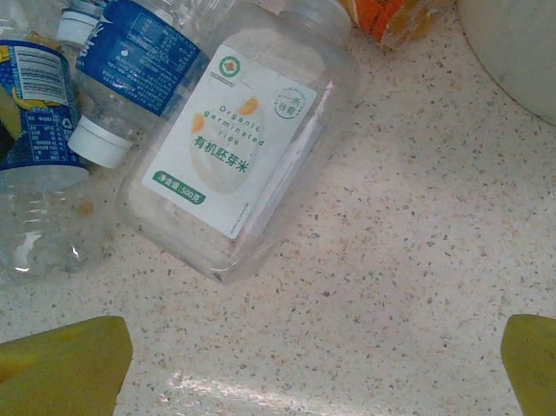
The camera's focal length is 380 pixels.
Compared with the jaws, is the white label near (223, 148) on the left or the right?
A: right B: left
B: left
fingertips to the white label near (223, 148), forward component along the approach axis only?
A: 6.4 cm B: 21.8 cm C: 11.8 cm
C: 11.8 cm
My hand camera: how far up or down to the white label near (223, 148) from my aim (centimeters)?
0.7 cm up
